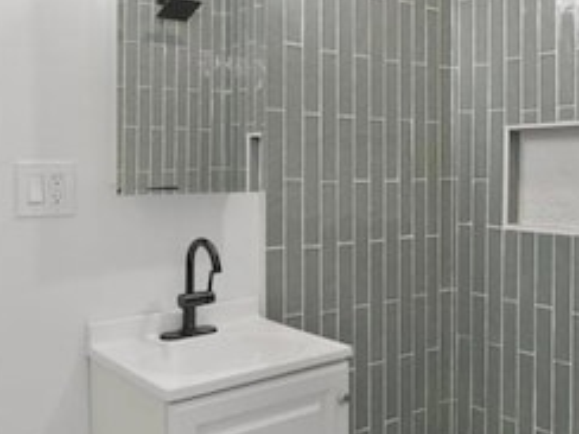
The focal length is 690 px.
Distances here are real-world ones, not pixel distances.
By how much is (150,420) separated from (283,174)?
0.84 m

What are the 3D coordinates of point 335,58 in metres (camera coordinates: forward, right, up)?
(2.18, 0.15, 0.51)

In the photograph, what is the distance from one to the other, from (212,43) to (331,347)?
88 cm

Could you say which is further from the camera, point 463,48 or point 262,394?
point 463,48

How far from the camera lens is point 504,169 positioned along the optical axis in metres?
2.29

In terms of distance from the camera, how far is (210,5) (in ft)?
6.25

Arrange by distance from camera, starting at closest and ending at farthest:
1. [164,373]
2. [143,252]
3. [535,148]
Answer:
[164,373]
[143,252]
[535,148]

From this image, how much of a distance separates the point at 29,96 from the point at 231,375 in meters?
0.82

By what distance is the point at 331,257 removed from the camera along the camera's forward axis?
223cm

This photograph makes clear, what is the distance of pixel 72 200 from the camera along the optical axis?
1779 mm

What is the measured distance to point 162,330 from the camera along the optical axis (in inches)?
76.1

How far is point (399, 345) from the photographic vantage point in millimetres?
2402

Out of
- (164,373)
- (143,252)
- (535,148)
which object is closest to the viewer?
(164,373)

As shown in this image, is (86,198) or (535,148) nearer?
(86,198)

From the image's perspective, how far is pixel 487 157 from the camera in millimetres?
2353

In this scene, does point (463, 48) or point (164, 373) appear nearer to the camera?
point (164, 373)

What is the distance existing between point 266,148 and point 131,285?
548 millimetres

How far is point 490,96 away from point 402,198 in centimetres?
47

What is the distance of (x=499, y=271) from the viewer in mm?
2349

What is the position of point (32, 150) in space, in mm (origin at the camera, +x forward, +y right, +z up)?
(1722, -605, 164)

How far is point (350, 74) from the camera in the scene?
2.21m

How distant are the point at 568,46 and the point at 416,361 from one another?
46.9 inches

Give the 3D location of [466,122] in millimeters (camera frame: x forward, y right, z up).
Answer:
(2423, 644, 345)
